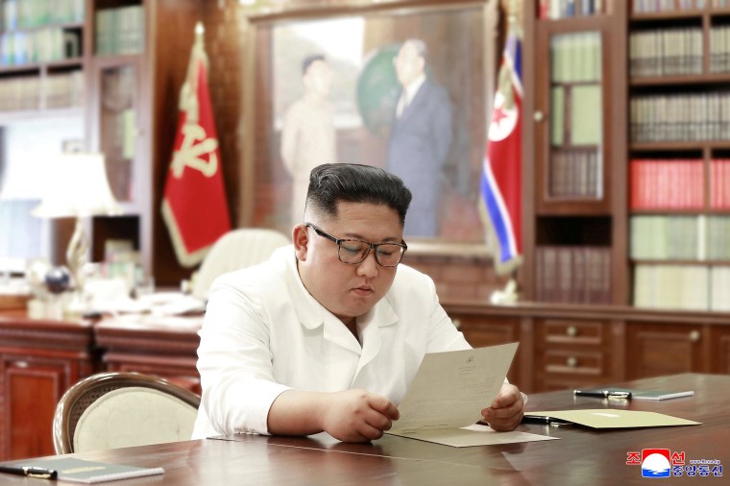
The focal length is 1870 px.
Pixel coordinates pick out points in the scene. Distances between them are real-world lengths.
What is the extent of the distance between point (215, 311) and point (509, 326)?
5056 millimetres

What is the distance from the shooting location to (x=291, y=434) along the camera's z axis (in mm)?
3233

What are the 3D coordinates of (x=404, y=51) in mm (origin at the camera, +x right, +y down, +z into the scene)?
(217, -1045, 10185)

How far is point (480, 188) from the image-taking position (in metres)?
9.66

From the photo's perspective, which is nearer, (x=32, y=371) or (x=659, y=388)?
(x=659, y=388)

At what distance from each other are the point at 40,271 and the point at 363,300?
5373mm

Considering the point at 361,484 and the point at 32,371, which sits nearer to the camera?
the point at 361,484

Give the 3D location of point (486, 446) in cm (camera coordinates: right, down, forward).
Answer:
(20, 34, 308)

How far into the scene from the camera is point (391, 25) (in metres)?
10.3

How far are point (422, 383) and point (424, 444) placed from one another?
10 centimetres

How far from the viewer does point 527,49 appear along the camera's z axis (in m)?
8.87

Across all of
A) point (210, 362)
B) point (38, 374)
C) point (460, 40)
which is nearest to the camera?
point (210, 362)

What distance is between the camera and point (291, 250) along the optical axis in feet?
12.9

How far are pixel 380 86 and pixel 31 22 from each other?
2617 millimetres

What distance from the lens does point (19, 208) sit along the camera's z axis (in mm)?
12194

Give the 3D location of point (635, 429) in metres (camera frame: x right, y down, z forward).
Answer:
(0.49, 0.34, 3.37)

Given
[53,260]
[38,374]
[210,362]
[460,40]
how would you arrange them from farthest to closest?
[53,260]
[460,40]
[38,374]
[210,362]

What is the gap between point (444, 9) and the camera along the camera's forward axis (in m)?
10.0

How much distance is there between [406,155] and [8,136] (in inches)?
132

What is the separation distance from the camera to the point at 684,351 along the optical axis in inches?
318

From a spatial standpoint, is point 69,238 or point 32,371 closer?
point 32,371

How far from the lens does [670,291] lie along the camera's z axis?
846cm

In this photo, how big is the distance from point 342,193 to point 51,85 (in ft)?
27.4
